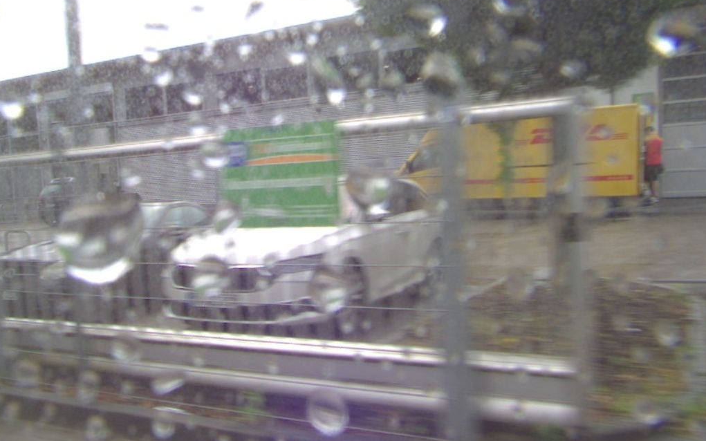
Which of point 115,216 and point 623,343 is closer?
point 115,216

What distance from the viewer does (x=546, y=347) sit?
5025 mm

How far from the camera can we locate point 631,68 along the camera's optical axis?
20.5 feet

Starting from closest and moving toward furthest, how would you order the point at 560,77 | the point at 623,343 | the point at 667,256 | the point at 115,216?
the point at 115,216 → the point at 623,343 → the point at 560,77 → the point at 667,256

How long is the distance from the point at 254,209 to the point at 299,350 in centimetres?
213

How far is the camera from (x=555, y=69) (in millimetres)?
6657

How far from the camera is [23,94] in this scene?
107ft

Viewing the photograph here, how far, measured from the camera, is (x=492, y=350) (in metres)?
4.84

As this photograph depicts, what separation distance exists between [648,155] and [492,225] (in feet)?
50.5

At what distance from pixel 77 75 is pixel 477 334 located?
334cm

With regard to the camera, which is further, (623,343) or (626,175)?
(626,175)

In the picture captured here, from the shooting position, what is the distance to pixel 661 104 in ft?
71.2

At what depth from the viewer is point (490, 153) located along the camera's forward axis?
130 inches

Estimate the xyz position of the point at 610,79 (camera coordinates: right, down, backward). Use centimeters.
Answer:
(222, -117, -629)

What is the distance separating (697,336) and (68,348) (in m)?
4.42

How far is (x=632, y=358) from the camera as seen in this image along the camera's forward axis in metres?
4.72

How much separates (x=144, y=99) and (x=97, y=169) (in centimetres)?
2873

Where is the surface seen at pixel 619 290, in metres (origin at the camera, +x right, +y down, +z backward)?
(2.89, 0.75, -7.84)

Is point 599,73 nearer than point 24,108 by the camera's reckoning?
Yes

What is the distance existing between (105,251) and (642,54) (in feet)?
15.7

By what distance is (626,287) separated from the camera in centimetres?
826

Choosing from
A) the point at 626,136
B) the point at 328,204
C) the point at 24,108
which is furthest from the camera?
the point at 24,108

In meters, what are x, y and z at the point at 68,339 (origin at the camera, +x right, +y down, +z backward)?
(-1.94, 0.78, -4.42)
